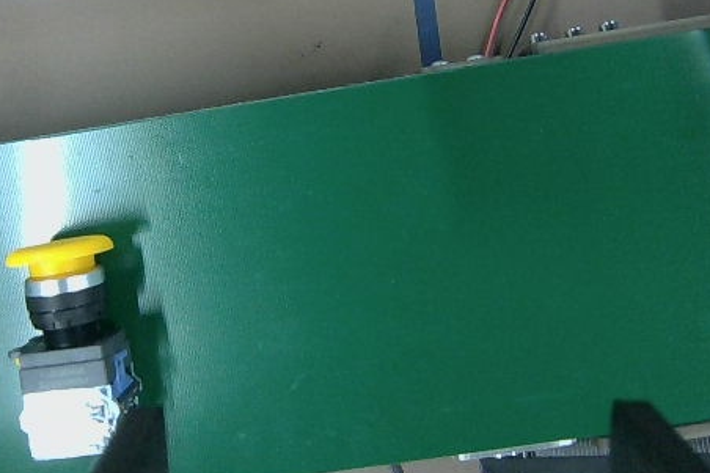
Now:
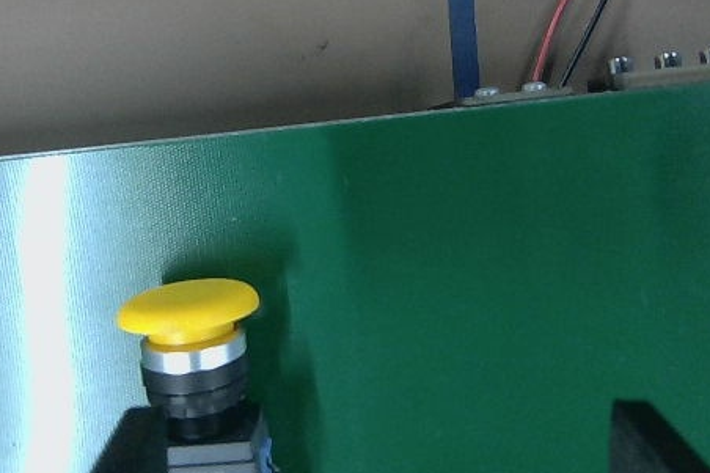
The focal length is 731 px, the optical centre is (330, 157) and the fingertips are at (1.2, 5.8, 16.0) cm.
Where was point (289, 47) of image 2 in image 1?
[291, 48]
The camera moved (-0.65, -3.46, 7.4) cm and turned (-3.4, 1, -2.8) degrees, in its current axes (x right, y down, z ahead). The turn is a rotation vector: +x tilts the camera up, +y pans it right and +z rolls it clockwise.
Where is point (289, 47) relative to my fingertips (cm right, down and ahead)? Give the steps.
Match in image 1: (291, 48)
Lens distortion: small
Corrected for the turn = (291, 48) rotated by (3.4, -1, 2.8) degrees = (284, 1)
Disparity in y = 1 − 47 = -46 px
Pixels from centre = 1 − 157 = -156 px
Depth = (focal length × move down − pixels from centre × move ahead) / disparity = (731 × (-3.46) − (-156) × 7.4) / (-46) = (-2529.26 − (-1154.4)) / (-46) = -1374.86 / (-46) = 29.9 cm
Right of the camera = (x − centre x) × depth / focal length = (289 − 330) × 29.9 / 731 = -1.7 cm
Down from the camera = (y − centre y) × depth / focal length = (47 − 157) × 29.9 / 731 = -4.5 cm
From the fingertips = (right, down, depth) − fingertips = (-1.7, -4.5, 29.9) − (1.2, 5.8, 16.0) = (-2.9, -10.3, 13.9) cm
Between the fingers? no
